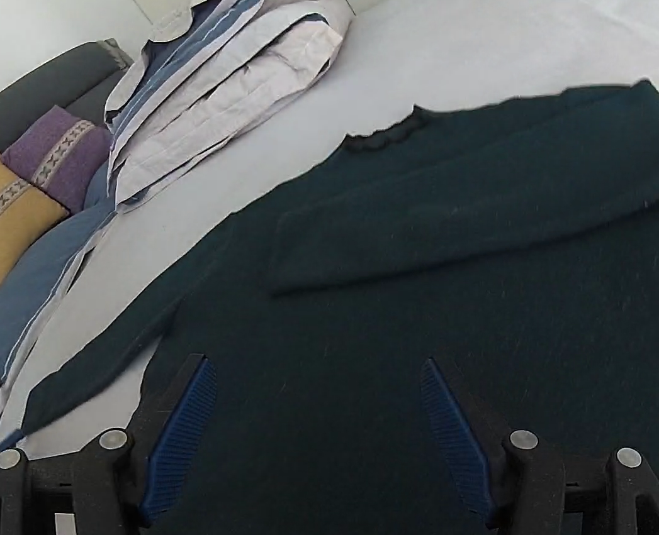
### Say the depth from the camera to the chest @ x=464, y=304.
Approx. 0.196 m.

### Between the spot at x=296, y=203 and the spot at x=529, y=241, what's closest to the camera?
The spot at x=529, y=241.

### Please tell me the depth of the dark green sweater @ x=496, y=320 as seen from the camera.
Approx. 0.180 m.

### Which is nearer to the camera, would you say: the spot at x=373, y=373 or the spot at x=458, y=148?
The spot at x=373, y=373.

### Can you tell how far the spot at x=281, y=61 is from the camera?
Approx. 0.618 m.

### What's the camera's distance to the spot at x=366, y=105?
Approx. 0.485 m.

